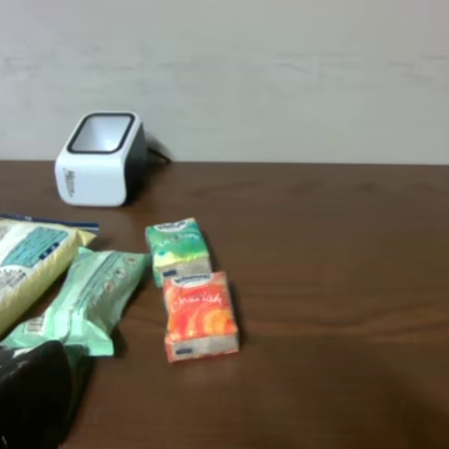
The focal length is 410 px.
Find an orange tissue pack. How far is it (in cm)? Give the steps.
Pixel: (201, 336)
Edges: (168, 320), (232, 310)
Apparent size = sqrt((232 - 168)^2 + (320 - 310)^2) = 65 px
Actual size ≈ 4.7 cm
Distance = focal length * actual size / apparent size = 410 * 4.7 / 65 = 29.6 cm
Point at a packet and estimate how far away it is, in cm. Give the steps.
Pixel: (176, 242)
Edges: (152, 256), (205, 246)
Apparent size = sqrt((205 - 152)^2 + (256 - 246)^2) = 54 px
Actual size ≈ 4.8 cm
Distance = focal length * actual size / apparent size = 410 * 4.8 / 54 = 36.4 cm
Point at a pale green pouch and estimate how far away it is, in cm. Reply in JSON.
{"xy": [79, 318], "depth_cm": 29.2}
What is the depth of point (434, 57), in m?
0.524
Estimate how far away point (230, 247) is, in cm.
42.5
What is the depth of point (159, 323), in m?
0.334
